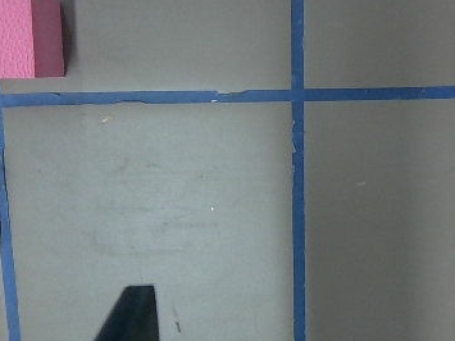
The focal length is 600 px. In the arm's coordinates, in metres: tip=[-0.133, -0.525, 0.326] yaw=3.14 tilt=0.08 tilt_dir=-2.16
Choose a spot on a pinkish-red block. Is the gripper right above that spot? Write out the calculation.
Pinkish-red block: pixel (3, 33)
Spot straight below the gripper: (299, 141)
Offset right in the picture ≈ -0.202 m
Offset up in the picture ≈ 0.086 m
Picture right, in the arm's axes = (cos(yaw), sin(yaw)) = (cos(3.14), sin(3.14)) = (-1.000, 0.002)
Picture up, in the arm's axes = (-sin(yaw), cos(yaw)) = (-0.002, -1.000)
Move = offset right · picture right + offset up · picture up = -0.202 · (-1.000, 0.002) + 0.086 · (-0.002, -1.000) = (0.202, -0.086) m
New position = tip + move = (-0.133, -0.525) + (0.202, -0.086) = (0.069, -0.611) m
Length of the move = √(0.202² + (-0.086)²) = 0.220 m
Lined up (within 0.02 m)? 0.220 ≥ 0.02, so no
